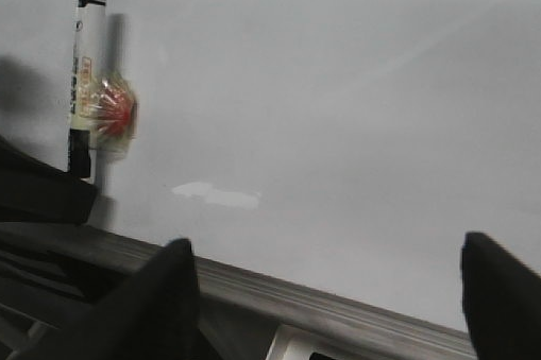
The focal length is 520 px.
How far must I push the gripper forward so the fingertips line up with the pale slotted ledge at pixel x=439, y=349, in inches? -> about 3.7 in
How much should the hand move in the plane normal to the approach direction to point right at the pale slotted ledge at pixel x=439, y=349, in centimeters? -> right 5.1 cm, then down 11.0 cm
